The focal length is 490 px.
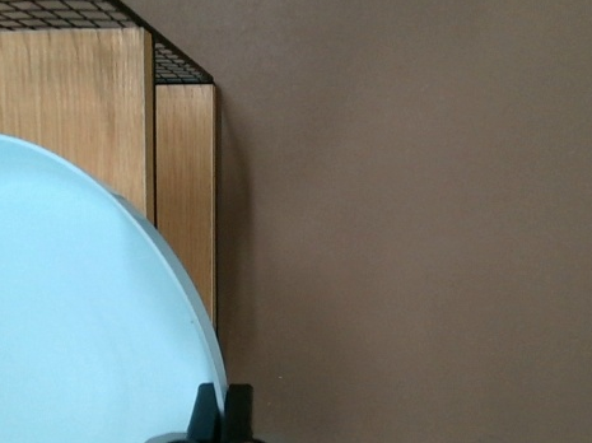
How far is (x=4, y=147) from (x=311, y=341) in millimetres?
293

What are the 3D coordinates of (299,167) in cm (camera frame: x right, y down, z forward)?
(0.2, -4.2, 38.5)

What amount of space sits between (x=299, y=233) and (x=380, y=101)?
0.117 m

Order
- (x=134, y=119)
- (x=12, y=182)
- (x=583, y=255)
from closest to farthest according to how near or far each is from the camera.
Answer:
(x=12, y=182), (x=134, y=119), (x=583, y=255)

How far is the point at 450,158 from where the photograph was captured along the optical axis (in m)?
0.378

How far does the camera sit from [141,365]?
0.549 feet

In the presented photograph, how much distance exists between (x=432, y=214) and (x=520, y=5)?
159mm

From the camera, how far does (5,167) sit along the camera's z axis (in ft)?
0.523

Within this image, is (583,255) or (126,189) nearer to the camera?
(126,189)

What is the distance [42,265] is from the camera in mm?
169

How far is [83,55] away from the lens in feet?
0.723

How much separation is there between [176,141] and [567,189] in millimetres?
289

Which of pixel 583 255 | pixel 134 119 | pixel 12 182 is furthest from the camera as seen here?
pixel 583 255

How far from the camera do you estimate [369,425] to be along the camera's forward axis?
403 mm

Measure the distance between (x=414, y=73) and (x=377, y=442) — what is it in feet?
0.962

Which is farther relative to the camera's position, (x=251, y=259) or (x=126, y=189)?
(x=251, y=259)

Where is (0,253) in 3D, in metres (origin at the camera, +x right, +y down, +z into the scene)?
(-0.108, 0.012, 0.171)

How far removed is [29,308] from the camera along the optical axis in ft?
0.573

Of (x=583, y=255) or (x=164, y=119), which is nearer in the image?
(x=164, y=119)

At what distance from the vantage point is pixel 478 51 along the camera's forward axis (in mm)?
368

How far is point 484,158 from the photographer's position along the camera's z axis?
0.377 meters

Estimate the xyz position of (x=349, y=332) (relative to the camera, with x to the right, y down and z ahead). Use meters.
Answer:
(0.042, 0.089, 0.396)

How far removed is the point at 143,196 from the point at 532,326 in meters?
0.313
